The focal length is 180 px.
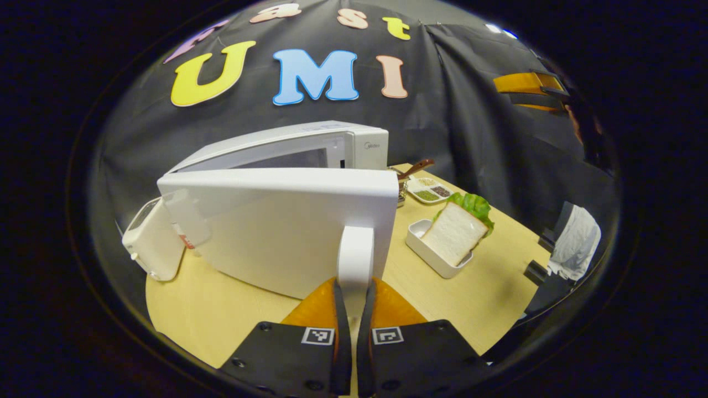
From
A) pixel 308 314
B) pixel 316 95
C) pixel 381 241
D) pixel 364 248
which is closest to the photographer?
pixel 308 314

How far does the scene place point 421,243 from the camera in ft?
1.167

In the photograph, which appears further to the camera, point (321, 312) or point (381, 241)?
point (381, 241)

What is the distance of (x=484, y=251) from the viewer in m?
0.355

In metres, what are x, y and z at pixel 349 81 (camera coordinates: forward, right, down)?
(0.594, -0.019, -0.588)

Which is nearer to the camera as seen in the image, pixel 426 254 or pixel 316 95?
pixel 426 254

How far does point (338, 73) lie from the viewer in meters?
0.551

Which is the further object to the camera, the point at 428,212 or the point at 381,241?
the point at 428,212

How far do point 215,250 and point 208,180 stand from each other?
0.492ft

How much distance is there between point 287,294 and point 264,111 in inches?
25.83

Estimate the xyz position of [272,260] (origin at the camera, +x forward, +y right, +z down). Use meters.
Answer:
(0.176, -0.092, 0.075)

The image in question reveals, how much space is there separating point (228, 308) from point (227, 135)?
608 millimetres

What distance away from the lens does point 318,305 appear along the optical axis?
89mm

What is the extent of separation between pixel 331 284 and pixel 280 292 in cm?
20.5

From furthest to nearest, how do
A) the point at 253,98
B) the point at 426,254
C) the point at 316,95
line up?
the point at 316,95
the point at 253,98
the point at 426,254

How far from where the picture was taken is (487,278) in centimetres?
28.1

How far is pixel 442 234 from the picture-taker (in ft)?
1.107

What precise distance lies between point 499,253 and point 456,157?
0.788 metres

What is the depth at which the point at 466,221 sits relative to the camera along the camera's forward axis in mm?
300

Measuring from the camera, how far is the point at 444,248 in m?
0.322

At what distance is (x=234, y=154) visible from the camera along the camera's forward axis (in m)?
0.230

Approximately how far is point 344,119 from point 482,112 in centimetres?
72.9

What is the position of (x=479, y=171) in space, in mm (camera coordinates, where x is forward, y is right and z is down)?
(819, 722, -202)
